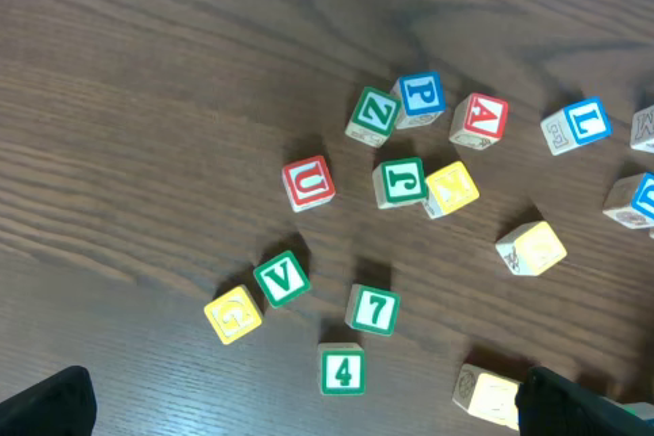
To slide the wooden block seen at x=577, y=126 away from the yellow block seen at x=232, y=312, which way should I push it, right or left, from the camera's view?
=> right
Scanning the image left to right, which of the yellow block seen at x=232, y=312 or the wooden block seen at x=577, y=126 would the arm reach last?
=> the wooden block
